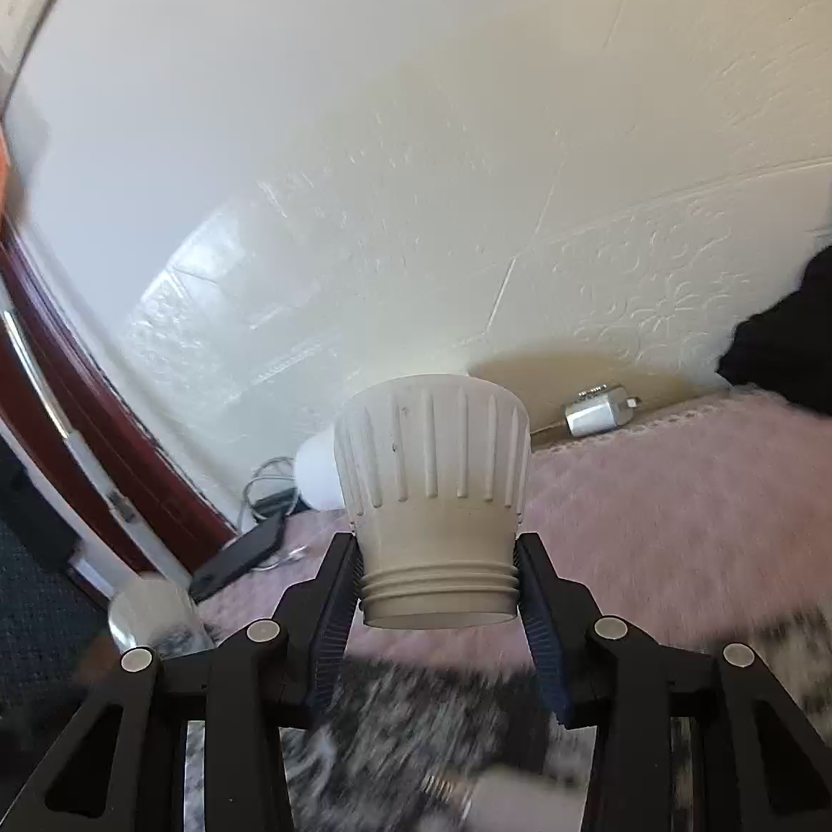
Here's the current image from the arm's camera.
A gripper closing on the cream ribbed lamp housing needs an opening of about 5.0cm.
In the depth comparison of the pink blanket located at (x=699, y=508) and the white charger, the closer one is the pink blanket.
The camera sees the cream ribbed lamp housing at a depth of 10.8cm.
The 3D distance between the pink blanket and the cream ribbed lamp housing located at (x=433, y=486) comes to 17.0cm.
